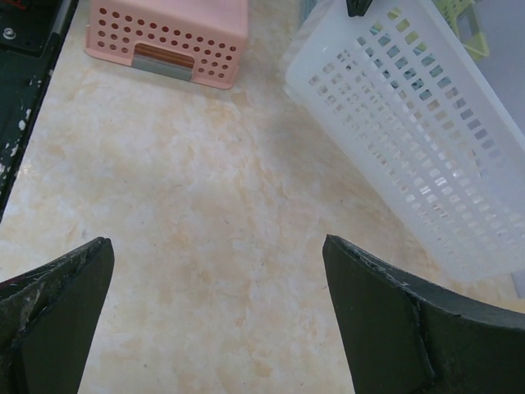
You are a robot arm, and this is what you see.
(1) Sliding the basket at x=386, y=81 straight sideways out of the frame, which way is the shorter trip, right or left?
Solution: right
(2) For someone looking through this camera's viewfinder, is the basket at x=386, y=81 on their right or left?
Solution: right
